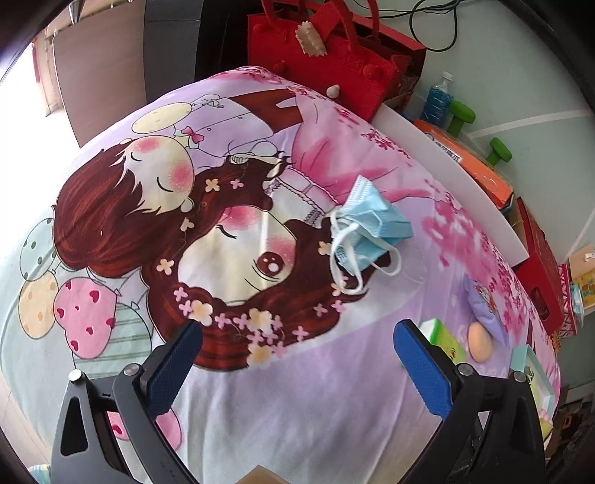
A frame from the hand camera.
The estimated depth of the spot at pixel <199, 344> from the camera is 4.0 in.
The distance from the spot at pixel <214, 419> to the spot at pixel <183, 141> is 8.9 in.
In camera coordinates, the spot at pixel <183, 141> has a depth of 6.9 in.
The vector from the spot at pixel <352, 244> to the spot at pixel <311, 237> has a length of 1.4 in.
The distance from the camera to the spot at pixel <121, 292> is 4.9 in.
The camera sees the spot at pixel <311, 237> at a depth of 7.3 in.
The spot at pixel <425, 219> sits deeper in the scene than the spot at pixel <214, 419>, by 5.2 in.
